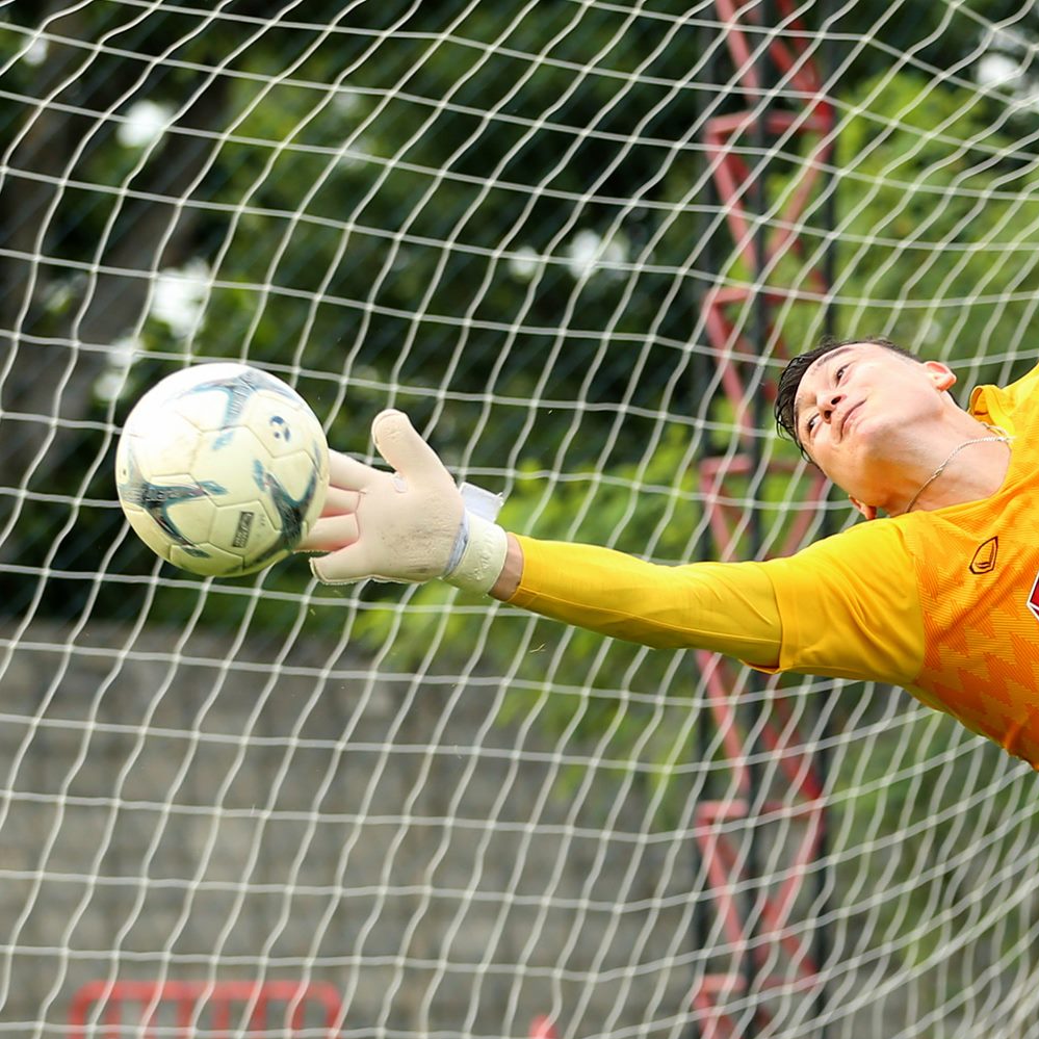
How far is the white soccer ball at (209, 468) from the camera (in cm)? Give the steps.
Opposite edges: (221, 361), (221, 576)
Actual size ≈ 28.5 cm
Size in pixels = 576 - 361 = 215 px
Focal length ≈ 4510 px
Depth = focal length * actual size / size in pixels = 4510 * 28.5 / 215 = 597.8 cm
